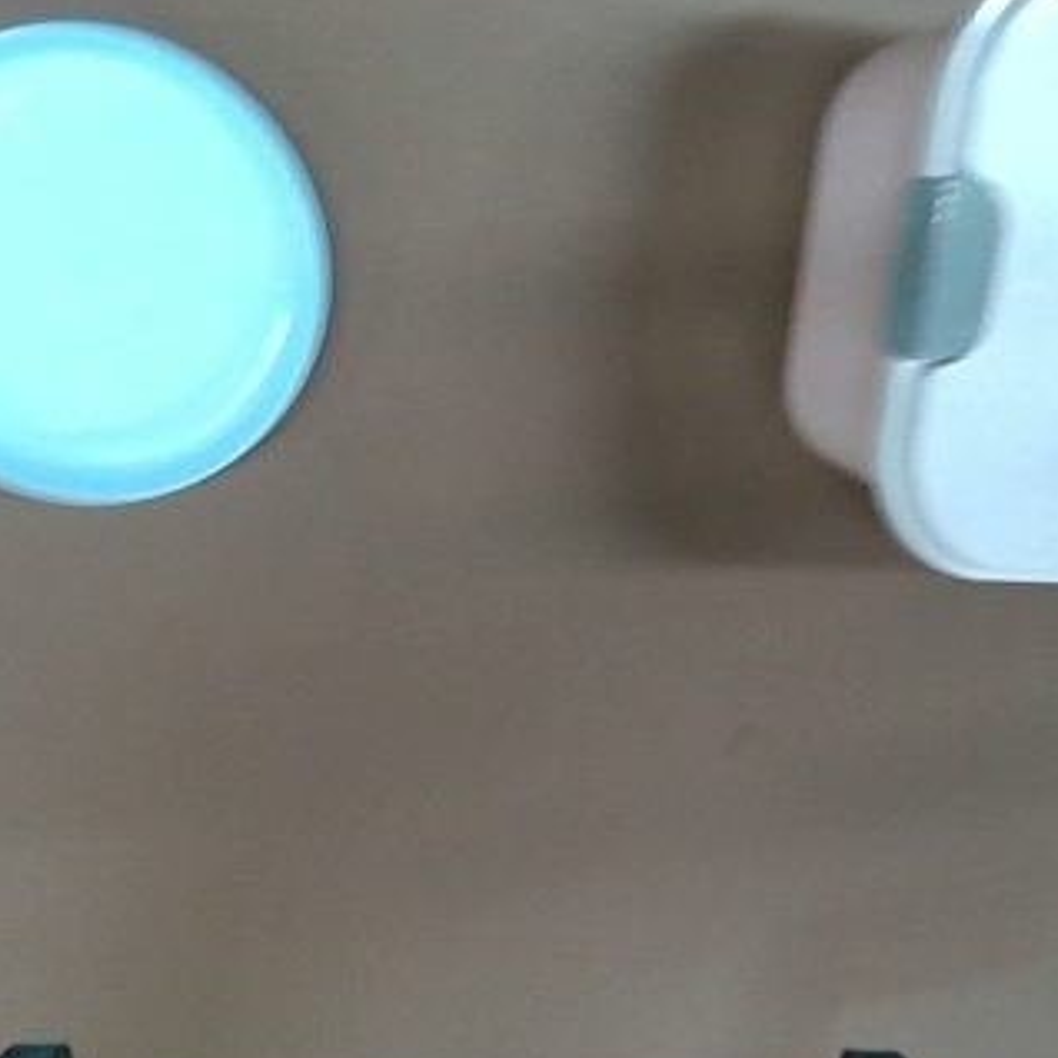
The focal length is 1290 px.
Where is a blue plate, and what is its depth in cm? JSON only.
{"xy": [78, 231], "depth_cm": 52.1}
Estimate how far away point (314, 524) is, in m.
0.594
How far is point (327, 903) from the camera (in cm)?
66.0
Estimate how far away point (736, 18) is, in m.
0.573
